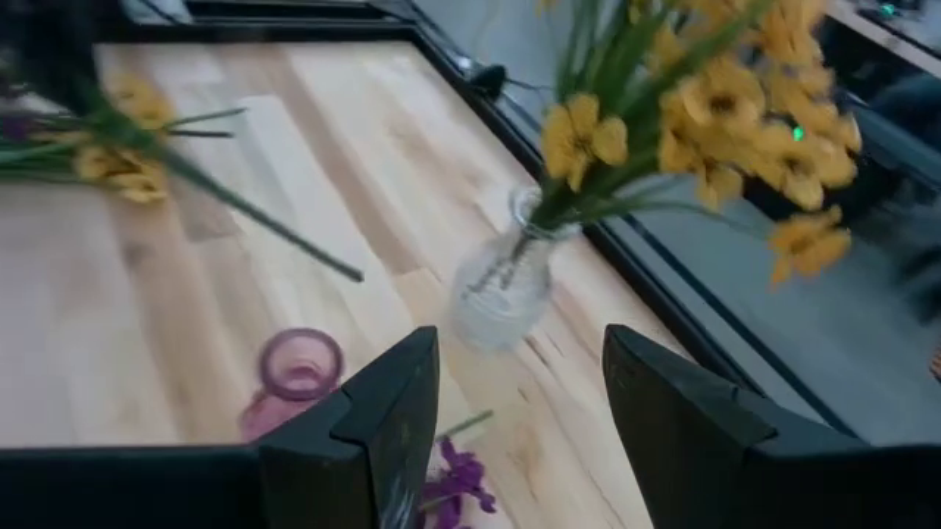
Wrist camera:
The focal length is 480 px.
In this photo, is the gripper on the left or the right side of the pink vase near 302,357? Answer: right
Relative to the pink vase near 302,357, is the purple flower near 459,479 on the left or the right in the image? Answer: right
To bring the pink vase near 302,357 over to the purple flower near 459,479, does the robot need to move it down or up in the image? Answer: down
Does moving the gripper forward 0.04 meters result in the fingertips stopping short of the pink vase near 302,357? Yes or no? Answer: yes
